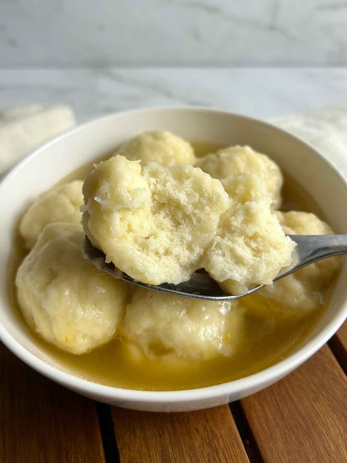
Input: Can you measure the spot at <176, 215> to the split open dumpling at <151, 217>?
Output: 0.8 cm
Input: Tell me how far into the scene the split open dumpling at <151, 217> sits, measured from the camera.
Output: 21.9 cm
Input: Less than 60 cm from the camera: is that where the spot at <317, 201> is?
Output: yes
Input: What's the camera depth reading for the spot at <134, 217>?
Output: 21.4 cm
